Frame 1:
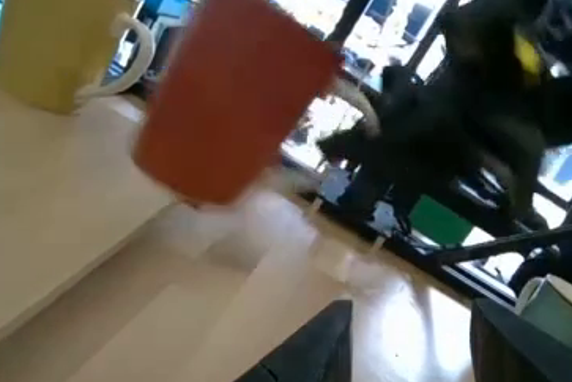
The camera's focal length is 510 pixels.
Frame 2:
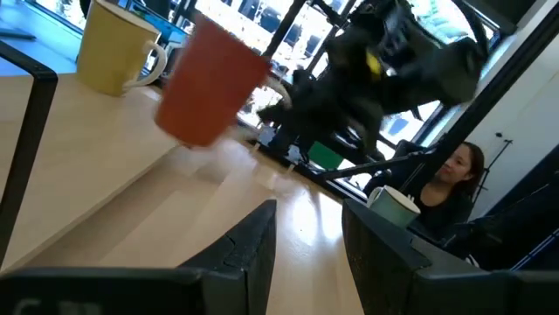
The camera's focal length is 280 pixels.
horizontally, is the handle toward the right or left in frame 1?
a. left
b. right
a
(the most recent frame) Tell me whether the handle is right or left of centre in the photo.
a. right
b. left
b
